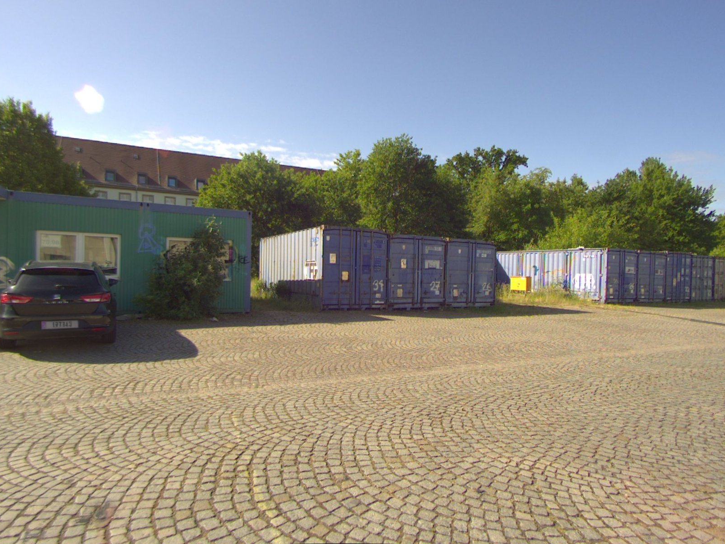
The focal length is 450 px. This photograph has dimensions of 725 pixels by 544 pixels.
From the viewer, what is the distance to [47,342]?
7.60 metres

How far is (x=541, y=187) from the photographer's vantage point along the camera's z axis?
168 feet

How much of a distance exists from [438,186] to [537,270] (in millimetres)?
20197

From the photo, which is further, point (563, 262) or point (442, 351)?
point (563, 262)

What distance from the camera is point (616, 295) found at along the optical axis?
22.2m

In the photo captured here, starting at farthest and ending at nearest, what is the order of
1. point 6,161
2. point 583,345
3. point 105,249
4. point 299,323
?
point 6,161
point 105,249
point 299,323
point 583,345

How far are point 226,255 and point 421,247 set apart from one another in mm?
6941

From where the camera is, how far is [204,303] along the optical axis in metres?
12.2

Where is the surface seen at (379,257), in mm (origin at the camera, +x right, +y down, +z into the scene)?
(576, -470, 15427)

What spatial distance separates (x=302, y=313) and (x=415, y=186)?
30.1 meters

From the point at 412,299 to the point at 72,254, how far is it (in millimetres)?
10503

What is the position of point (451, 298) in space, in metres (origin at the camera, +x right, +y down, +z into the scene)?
(3.36, 0.97, 17.05)

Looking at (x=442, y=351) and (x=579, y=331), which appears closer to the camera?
(x=442, y=351)

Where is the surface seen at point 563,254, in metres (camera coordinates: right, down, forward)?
(10.33, -0.88, 23.35)

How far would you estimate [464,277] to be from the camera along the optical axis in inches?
684

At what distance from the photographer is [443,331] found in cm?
1082

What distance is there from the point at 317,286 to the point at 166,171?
61.6 m

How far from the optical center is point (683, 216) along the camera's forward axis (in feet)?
185

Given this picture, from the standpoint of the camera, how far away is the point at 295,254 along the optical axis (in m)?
16.2

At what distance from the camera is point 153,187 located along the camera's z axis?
205ft

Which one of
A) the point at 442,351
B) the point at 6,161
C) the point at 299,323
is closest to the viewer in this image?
the point at 442,351

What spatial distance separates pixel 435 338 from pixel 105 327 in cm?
646

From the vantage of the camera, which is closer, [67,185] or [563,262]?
[563,262]
